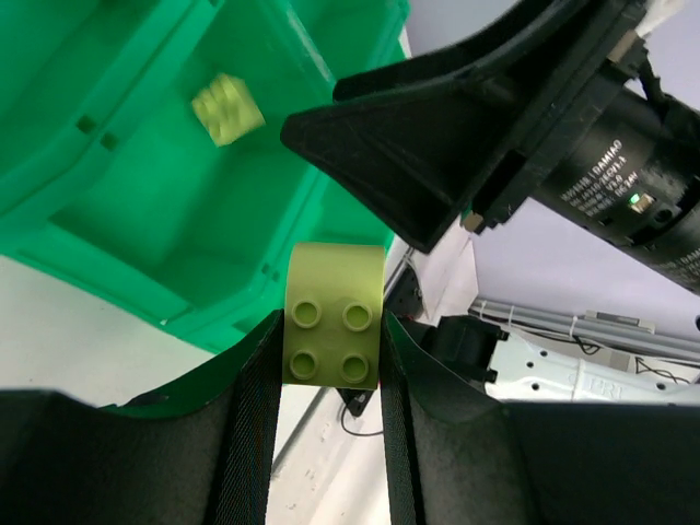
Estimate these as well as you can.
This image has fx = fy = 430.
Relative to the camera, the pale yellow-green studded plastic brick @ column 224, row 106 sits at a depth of 27.4 centimetres.
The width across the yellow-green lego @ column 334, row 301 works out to 3.0 centimetres.
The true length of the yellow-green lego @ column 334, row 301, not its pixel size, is 4.5 centimetres.
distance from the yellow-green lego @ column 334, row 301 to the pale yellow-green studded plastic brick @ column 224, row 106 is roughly 19.5 centimetres
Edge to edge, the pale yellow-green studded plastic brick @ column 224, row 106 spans 3.6 centimetres.
